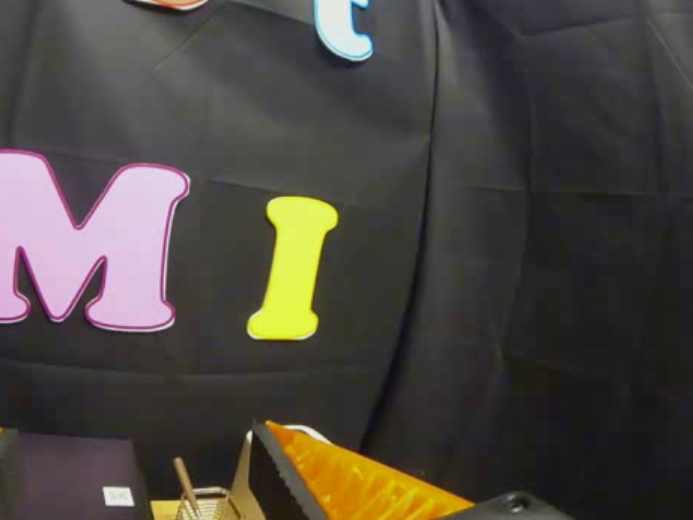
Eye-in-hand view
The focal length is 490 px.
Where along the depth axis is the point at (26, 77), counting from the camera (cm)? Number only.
64

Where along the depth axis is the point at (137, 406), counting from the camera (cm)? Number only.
78

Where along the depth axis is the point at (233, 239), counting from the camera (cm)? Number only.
87

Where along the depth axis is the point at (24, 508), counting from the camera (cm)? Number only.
35

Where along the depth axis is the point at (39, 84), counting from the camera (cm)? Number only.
65

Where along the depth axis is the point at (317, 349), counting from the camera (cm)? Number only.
101

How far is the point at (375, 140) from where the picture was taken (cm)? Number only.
109

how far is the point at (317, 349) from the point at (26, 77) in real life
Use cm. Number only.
81

